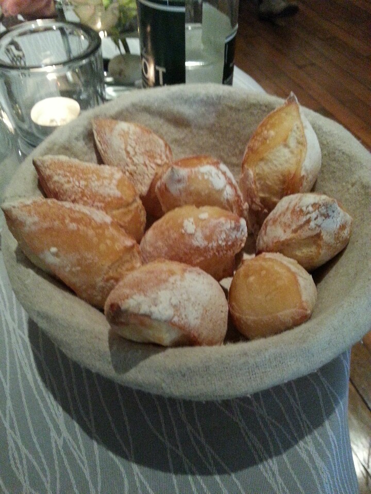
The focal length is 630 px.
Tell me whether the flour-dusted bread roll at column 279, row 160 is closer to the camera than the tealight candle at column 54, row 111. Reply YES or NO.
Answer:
YES
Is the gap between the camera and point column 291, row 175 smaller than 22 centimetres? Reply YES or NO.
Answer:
NO
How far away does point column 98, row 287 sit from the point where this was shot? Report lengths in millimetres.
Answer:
Approximately 355 millimetres
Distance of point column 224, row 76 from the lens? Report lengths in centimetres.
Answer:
Approximately 49.3 centimetres
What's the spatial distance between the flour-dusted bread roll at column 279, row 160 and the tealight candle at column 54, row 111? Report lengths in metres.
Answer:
Approximately 0.206 metres
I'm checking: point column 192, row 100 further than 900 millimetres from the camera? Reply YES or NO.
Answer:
NO
